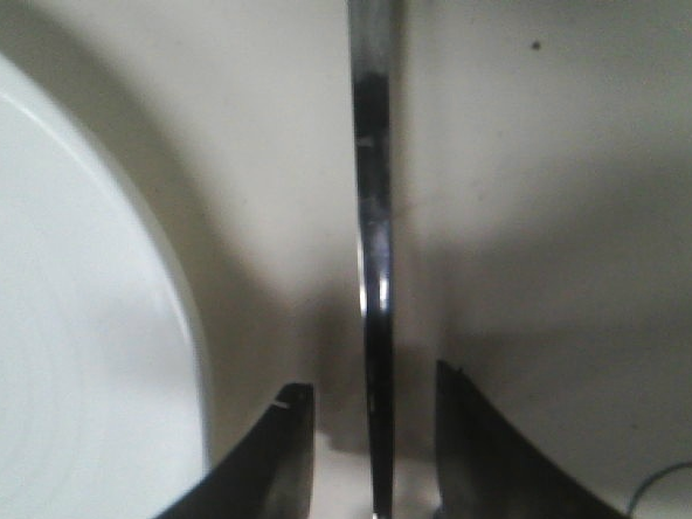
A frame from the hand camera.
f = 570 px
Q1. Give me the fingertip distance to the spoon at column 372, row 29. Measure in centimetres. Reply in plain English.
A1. The distance separating the spoon at column 372, row 29 from the fingertips is 7.7 cm.

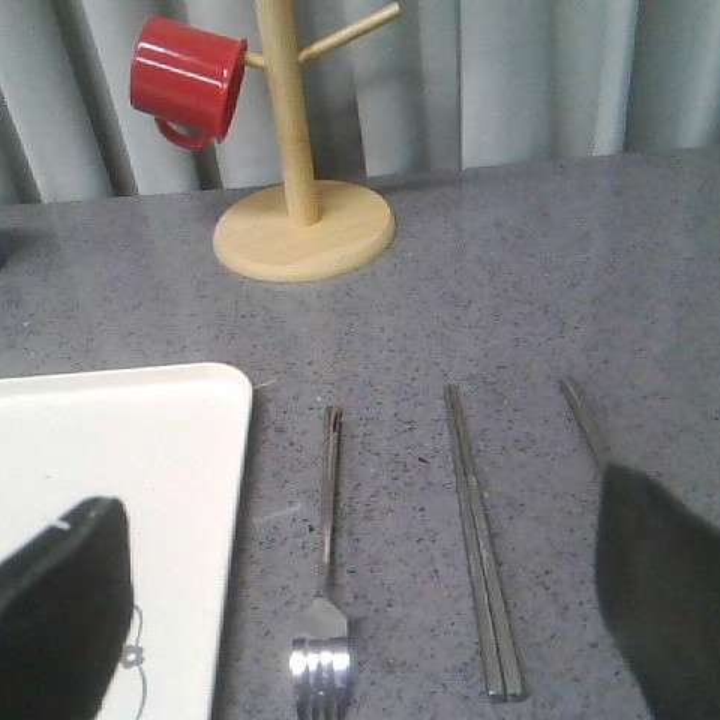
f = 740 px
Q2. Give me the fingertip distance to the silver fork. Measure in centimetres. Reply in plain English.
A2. The distance separating the silver fork from the fingertips is 22.7 cm.

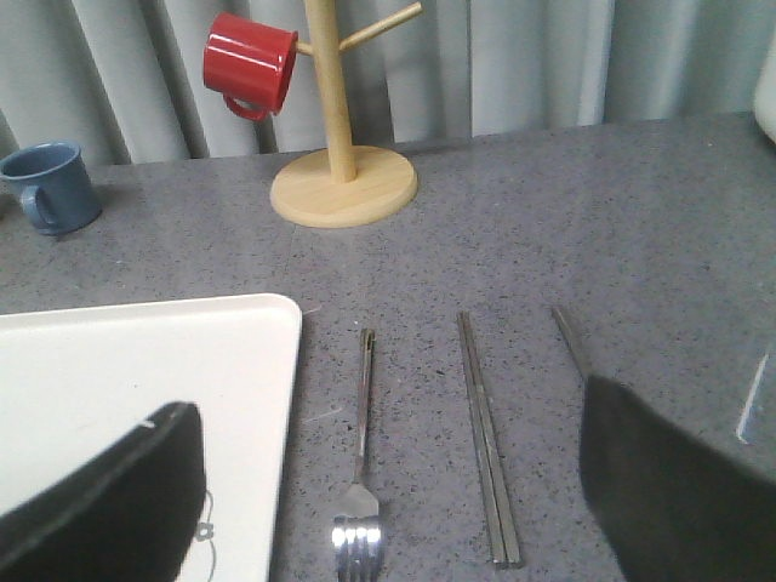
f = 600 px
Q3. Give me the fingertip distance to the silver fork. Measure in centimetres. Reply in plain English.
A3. The distance separating the silver fork from the fingertips is 22.5 cm.

